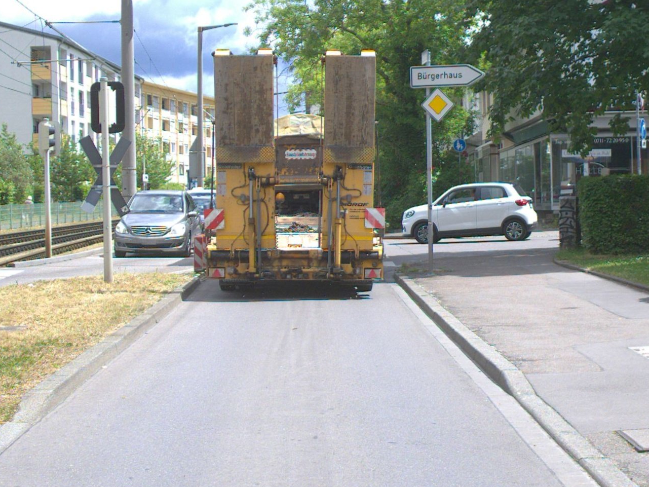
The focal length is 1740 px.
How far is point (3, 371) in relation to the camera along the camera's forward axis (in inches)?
535

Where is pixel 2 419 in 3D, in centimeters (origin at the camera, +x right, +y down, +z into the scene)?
(-208, 113, 1122)

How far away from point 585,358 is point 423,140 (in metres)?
44.7

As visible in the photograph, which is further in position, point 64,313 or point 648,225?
point 648,225

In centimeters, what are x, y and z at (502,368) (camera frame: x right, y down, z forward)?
(148, 103, 1448)

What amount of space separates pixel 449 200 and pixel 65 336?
97.5 ft

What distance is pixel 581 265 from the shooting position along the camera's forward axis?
1166 inches

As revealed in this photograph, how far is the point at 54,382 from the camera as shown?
12997mm

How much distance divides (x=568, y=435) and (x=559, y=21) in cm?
2142

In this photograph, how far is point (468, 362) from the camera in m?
15.5

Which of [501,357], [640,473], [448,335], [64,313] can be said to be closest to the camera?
[640,473]

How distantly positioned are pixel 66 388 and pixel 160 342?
516cm

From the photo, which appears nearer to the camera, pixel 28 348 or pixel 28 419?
pixel 28 419

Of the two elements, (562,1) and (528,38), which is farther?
(562,1)

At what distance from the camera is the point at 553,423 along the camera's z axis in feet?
37.4

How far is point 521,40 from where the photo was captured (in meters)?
33.8

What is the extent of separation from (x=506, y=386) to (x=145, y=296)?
32.1ft

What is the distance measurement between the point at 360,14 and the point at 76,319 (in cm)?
3750

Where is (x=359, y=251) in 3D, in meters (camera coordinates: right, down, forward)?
(0.50, 0.11, 24.45)

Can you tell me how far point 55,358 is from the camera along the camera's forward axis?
594 inches

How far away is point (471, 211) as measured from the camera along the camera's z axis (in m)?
46.0

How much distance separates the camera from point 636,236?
3150 centimetres

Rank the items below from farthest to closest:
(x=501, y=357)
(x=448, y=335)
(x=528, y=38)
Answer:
(x=528, y=38) → (x=448, y=335) → (x=501, y=357)
